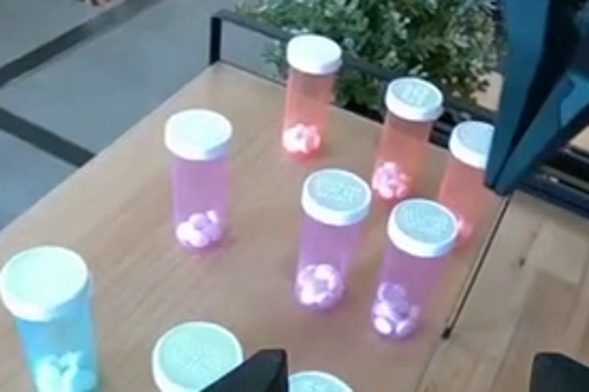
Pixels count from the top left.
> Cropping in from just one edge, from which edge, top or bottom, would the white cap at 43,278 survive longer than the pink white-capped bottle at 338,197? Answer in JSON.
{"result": "top"}
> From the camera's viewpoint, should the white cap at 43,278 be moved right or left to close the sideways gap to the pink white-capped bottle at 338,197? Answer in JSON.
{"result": "right"}
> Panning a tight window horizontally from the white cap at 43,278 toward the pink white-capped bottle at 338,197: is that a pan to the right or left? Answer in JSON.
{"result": "right"}
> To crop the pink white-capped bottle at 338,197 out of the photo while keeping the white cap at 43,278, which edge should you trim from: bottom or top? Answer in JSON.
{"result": "top"}
